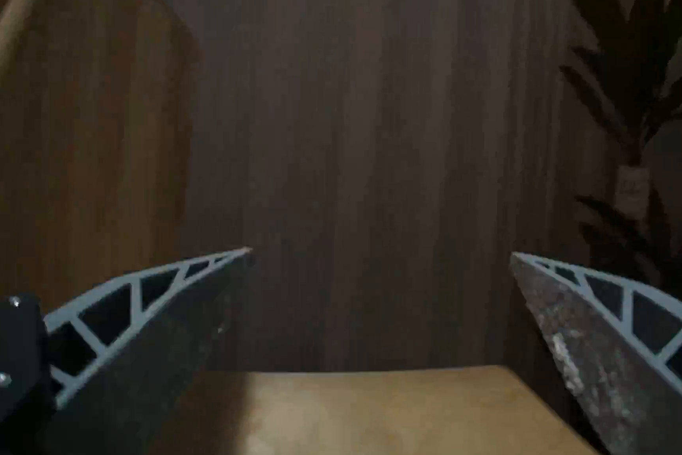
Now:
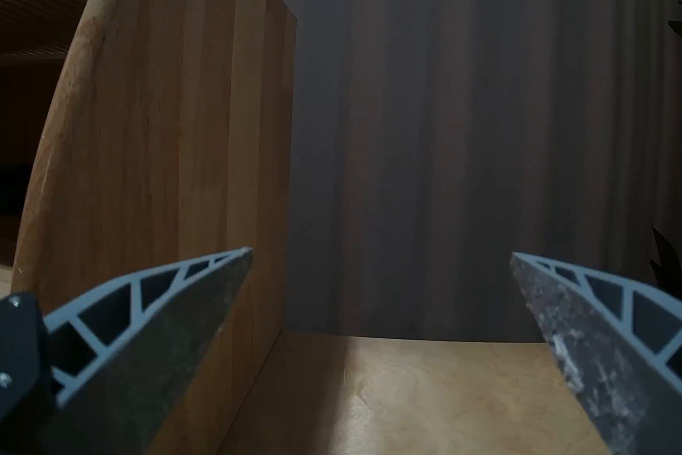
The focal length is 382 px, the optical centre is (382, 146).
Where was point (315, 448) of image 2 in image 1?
out of view
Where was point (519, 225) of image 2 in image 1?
[418, 250]
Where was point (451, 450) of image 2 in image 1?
out of view
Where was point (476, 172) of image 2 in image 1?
[379, 198]
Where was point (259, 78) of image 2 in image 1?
[157, 115]
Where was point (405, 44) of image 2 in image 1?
[315, 69]
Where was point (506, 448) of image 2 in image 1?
out of view
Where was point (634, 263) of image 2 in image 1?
hidden
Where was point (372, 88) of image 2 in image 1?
[279, 111]
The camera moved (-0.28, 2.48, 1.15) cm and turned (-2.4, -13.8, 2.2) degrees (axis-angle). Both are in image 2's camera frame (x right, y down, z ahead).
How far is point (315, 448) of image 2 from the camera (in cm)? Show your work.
In image 1: out of view, so can't triangulate
Estimated depth: about 27.9 cm
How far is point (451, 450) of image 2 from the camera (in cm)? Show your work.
In image 1: out of view, so can't triangulate
Estimated depth: about 28.4 cm
